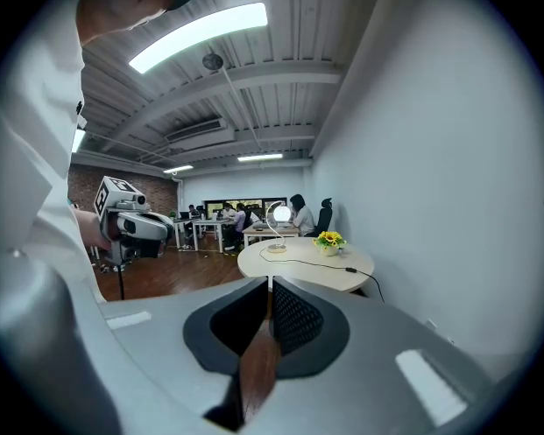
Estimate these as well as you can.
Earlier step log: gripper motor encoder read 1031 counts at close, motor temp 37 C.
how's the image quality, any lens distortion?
Strong fisheye distortion, dark corners, a bit soft
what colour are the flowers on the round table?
Yellow
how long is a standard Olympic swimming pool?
A standard Olympic swimming pool is 50 metres long.
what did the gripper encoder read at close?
The gripper encoder read 1031 counts at close.
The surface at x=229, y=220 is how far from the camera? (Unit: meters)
3.13 m
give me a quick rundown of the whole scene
It's an open office with a corrugated ceiling, a wood-look floor and a brick wall on the left. A pale rounded table holds a lit lamp and a small pot of flowers, and people are sitting at desks further back. Someone in white on the left is holding a gripper-like device with a black and white marker on it.
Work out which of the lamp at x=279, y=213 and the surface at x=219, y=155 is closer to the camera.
The lamp at x=279, y=213
